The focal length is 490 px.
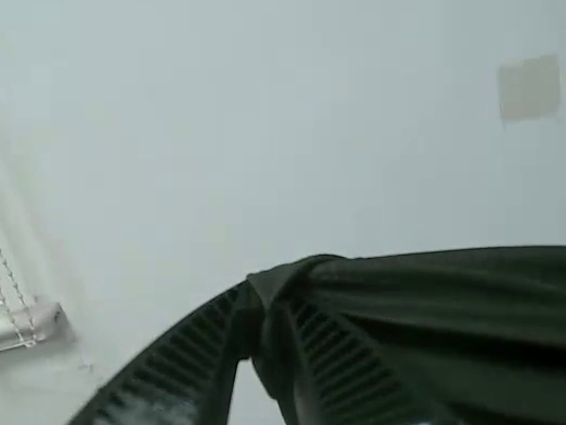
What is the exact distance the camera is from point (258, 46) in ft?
1.697

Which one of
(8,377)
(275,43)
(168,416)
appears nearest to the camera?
(168,416)

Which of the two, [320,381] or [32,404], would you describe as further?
[32,404]

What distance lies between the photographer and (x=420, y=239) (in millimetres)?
565

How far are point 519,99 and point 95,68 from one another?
0.452m

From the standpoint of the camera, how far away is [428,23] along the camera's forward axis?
512mm

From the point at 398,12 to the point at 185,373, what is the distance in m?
0.497

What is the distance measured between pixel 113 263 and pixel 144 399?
51.4 centimetres

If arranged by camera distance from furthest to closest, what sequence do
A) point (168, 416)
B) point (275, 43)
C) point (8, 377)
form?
point (8, 377)
point (275, 43)
point (168, 416)

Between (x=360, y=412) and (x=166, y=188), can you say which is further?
(x=166, y=188)

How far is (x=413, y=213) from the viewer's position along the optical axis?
0.559 metres

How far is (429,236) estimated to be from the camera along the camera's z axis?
1.853 feet

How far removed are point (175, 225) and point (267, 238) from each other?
0.344 ft

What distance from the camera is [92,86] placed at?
524 mm

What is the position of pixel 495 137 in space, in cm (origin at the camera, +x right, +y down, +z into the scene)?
(23.4, -8.3, 53.8)

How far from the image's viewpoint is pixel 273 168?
547mm

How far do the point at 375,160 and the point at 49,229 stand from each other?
37.3 cm

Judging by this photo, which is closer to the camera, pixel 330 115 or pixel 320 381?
pixel 320 381

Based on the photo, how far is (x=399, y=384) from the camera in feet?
0.295

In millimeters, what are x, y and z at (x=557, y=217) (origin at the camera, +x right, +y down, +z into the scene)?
(314, 6, 559)

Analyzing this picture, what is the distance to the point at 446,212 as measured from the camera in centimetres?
55.8

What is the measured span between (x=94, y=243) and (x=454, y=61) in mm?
443

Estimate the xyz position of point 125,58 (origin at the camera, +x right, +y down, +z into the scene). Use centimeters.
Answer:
(-16.4, -16.1, 51.8)
